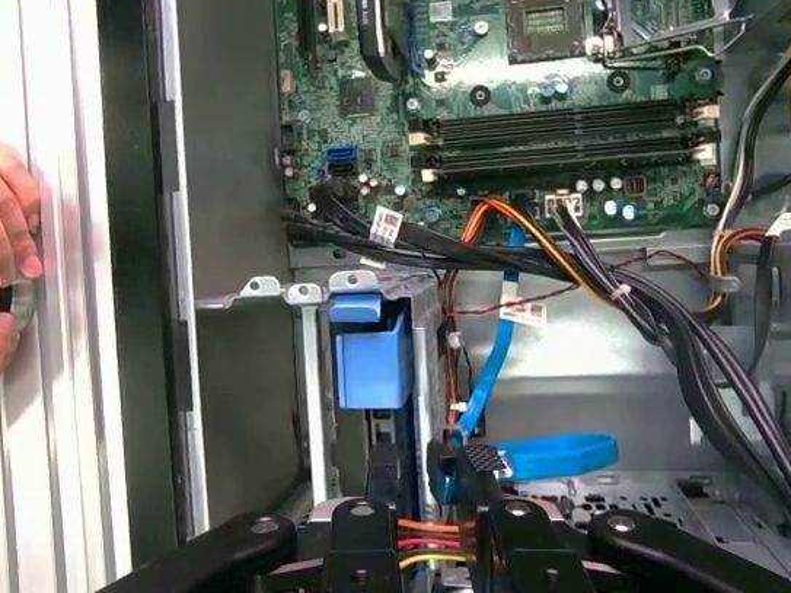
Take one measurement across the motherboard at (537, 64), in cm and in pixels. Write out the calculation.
Physical span ~ 24.6 cm
Edges: (280, 64), (718, 64)
Span in pixels = 718 - 280 = 438 px
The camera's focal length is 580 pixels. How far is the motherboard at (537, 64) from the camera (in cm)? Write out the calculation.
Depth = focal length * physical span / span in pixels = 580 * 24.6 / 438 = 32.6 cm
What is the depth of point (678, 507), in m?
0.303
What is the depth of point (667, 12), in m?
0.305
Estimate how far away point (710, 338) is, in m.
0.243
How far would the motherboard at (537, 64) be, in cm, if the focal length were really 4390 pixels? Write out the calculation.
Depth = focal length * physical span / span in pixels = 4390 * 24.6 / 438 = 246.6 cm
